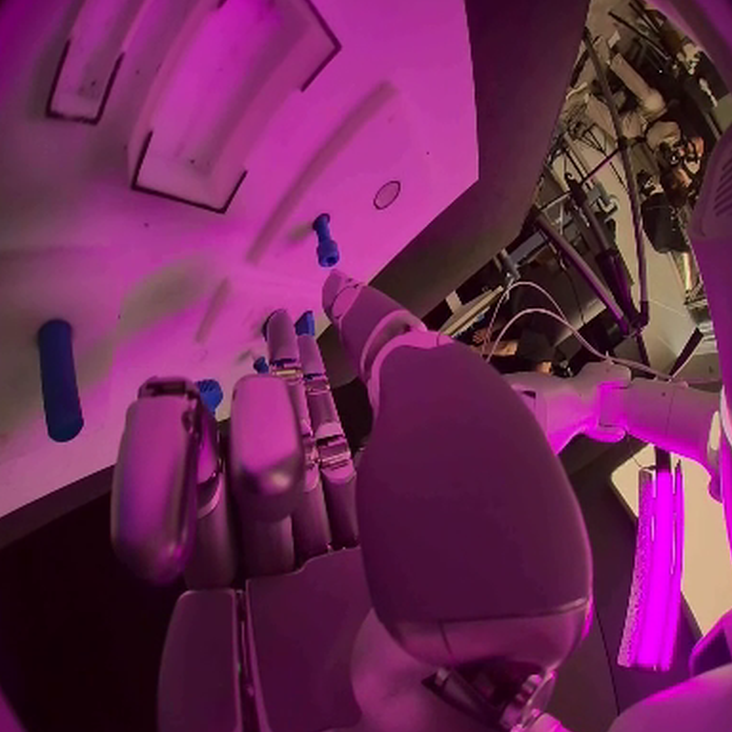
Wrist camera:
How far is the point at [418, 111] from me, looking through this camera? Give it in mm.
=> 121 mm
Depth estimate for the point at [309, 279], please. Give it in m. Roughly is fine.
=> 0.20 m
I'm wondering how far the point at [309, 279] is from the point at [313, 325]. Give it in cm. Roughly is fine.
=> 5 cm
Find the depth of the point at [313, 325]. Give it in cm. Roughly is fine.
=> 24 cm
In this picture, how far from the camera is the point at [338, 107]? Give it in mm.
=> 99 mm
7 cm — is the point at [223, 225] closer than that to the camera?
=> No
